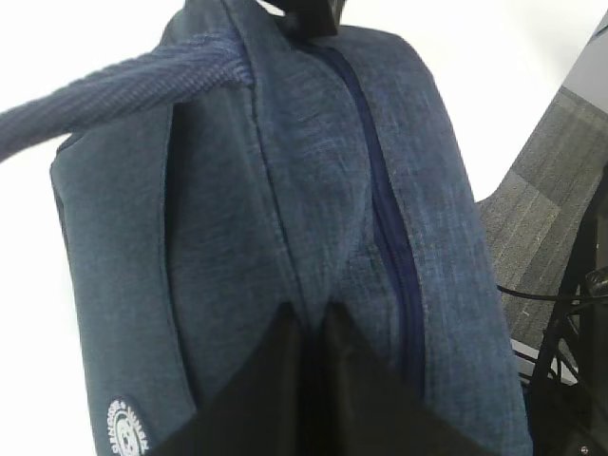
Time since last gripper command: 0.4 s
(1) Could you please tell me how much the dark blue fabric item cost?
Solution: Sorry, the photo can't tell me that.
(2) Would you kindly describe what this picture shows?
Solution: A dark blue fabric item that looks like a bag, with a strap and a round white emblem, lies on a bright white surface, with dark gripper parts in view and a grey-brown grained area at the right.
(3) Check whether the distance from the camera to the point @ (385, 227) is below 0.06 m. Yes or no?
Solution: No.
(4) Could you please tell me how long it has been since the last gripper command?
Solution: It has been 0.4 s since the last gripper command.
(5) Check if the point at (294, 429) is closer to camera than the point at (18, 286). Yes or no?
Solution: Yes.
(6) Range to the point at (537, 216)?
Solution: Roughly 1.784 m.
(7) For this image, determine the depth of the point at (269, 199).
Solution: Roughly 0.112 m.
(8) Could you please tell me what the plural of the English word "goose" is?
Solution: The plural of "goose" is "geese".
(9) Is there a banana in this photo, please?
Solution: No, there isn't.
